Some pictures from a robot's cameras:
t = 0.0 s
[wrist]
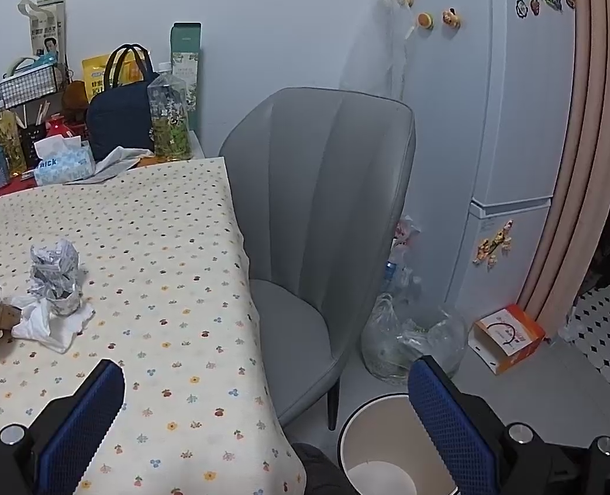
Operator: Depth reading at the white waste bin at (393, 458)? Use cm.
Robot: 69.7 centimetres
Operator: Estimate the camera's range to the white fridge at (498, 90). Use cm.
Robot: 80.4 centimetres
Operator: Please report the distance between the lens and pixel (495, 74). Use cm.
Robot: 79.7 centimetres
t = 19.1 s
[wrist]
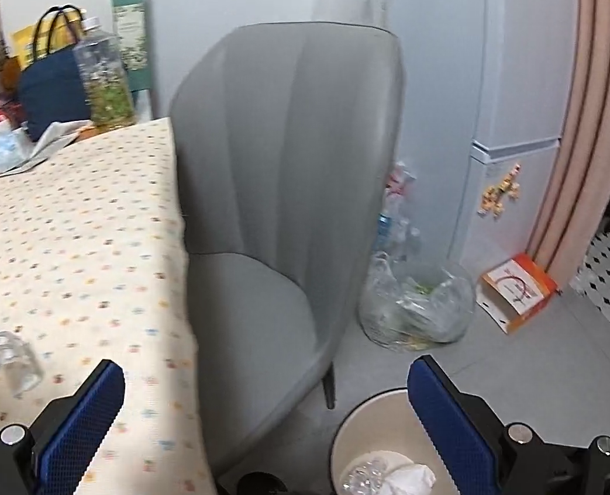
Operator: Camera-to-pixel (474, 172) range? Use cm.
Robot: 87.9 centimetres
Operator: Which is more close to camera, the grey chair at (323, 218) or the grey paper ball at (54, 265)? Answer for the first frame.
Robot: The grey paper ball
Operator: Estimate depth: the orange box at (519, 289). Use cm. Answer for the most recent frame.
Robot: 108.5 centimetres
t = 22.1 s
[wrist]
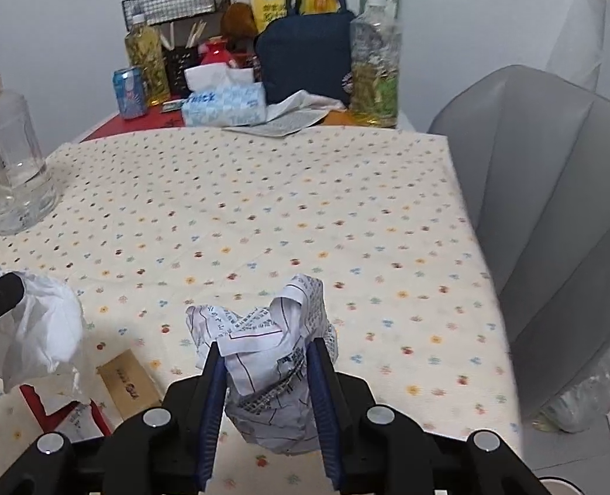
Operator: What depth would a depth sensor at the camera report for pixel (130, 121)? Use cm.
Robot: 67.6 centimetres
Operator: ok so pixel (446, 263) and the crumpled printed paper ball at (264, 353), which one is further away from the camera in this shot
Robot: Pixel (446, 263)
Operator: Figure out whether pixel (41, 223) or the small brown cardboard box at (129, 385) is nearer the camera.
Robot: The small brown cardboard box at (129, 385)
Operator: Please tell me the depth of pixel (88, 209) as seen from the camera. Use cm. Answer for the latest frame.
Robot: 39.2 centimetres
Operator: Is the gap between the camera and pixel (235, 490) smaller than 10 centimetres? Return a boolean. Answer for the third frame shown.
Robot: False
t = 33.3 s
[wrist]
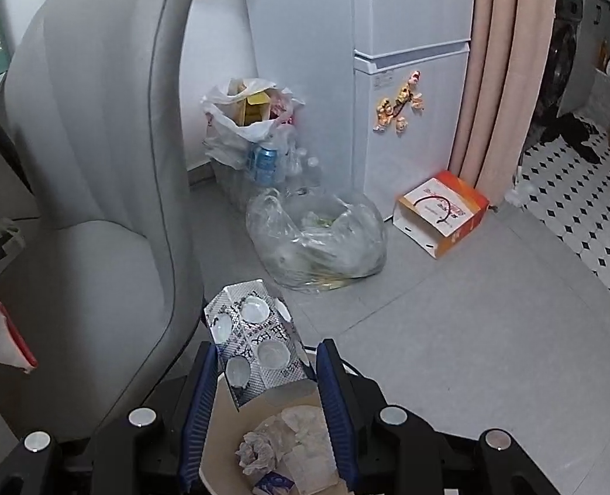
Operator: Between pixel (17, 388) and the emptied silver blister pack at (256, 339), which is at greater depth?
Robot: Pixel (17, 388)
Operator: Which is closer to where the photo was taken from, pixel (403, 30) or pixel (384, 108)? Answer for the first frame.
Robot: Pixel (384, 108)
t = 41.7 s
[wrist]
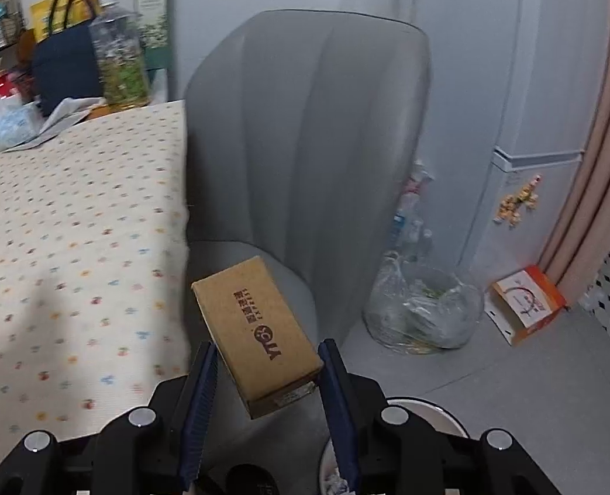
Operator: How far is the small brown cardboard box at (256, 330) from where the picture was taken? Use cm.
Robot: 10.7 centimetres
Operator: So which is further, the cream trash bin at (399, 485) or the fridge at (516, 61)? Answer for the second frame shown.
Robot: The fridge
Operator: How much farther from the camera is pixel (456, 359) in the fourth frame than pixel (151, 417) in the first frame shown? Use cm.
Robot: 63.1 centimetres
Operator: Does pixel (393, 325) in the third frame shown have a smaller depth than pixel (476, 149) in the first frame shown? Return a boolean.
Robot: True
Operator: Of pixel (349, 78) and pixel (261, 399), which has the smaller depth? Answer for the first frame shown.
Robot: Pixel (261, 399)
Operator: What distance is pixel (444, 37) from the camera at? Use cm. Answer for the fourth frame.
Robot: 79.3 centimetres
